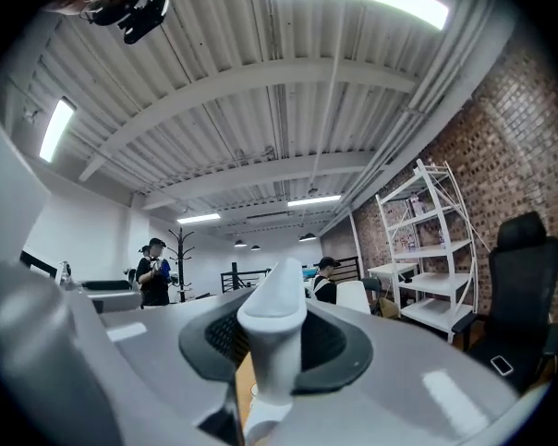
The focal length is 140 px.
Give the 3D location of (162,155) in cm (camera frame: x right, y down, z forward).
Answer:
(-183.8, -105.7, 168.4)

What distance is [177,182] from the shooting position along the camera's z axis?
95.81 inches

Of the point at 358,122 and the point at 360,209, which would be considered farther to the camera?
the point at 360,209

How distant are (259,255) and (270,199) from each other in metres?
2.127

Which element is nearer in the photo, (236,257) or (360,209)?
(360,209)

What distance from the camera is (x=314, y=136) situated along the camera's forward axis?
1.866 metres

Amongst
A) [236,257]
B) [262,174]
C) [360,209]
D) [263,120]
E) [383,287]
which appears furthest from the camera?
[236,257]

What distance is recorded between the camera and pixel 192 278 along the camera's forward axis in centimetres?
403.4

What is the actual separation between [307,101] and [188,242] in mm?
4904

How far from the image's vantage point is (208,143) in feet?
5.676

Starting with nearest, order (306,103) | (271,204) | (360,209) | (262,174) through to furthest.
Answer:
(306,103), (262,174), (360,209), (271,204)

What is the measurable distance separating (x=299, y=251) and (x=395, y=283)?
340.3 cm

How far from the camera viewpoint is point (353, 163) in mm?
2159

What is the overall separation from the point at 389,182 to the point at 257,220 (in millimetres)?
3622

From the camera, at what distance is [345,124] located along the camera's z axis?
163.5cm

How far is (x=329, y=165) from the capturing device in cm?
218.7

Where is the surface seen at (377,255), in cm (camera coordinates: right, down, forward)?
(233.8, 77.4, 287.3)

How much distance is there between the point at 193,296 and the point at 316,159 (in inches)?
201.44

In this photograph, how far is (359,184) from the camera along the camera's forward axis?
2714 millimetres

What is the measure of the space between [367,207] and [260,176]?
266.2 centimetres

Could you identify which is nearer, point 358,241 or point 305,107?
point 305,107

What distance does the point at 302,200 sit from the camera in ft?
9.330

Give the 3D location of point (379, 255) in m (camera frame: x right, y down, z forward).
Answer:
(2.329, 0.757, 2.794)
